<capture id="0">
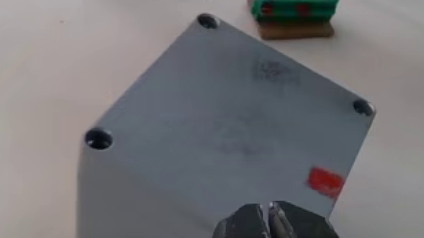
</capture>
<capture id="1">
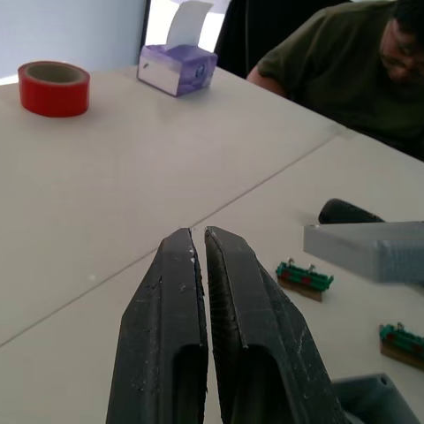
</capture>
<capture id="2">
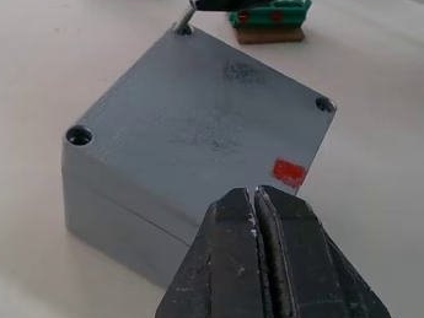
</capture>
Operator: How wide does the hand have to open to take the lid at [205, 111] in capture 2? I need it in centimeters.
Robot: 6.8
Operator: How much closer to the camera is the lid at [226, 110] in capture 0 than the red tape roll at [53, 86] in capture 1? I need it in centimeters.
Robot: 28.2
